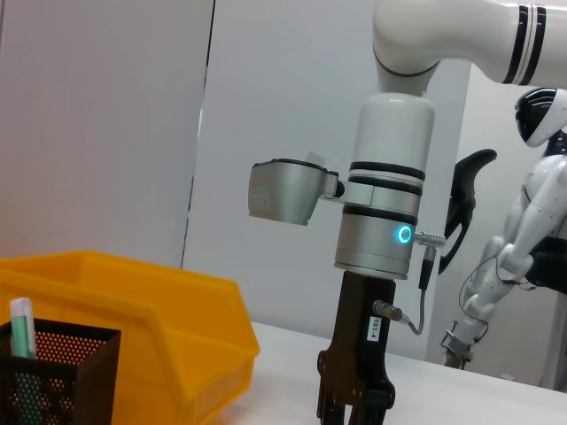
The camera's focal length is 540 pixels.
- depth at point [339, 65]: 81.0 cm.
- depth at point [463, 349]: 187.6 cm.
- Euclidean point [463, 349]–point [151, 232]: 143.8 cm.
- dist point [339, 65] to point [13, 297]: 55.9 cm.
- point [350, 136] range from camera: 81.2 cm.
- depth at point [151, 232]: 78.2 cm.
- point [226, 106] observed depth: 85.3 cm.
